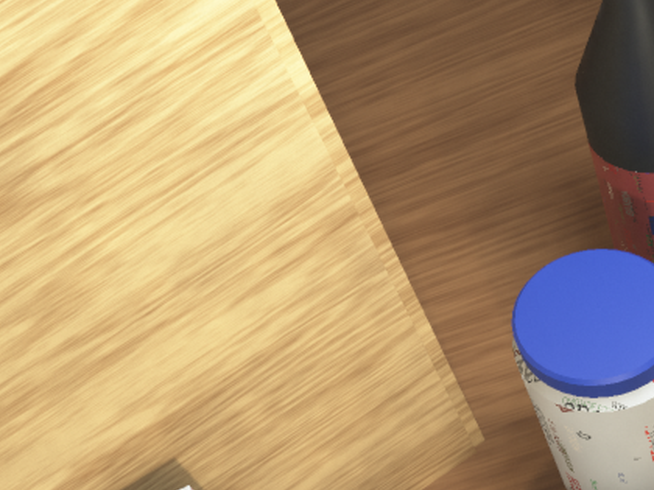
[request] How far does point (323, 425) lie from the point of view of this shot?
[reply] approx. 58 cm
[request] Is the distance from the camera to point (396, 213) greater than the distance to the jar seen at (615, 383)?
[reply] yep
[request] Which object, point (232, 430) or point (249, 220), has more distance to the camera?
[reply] point (232, 430)
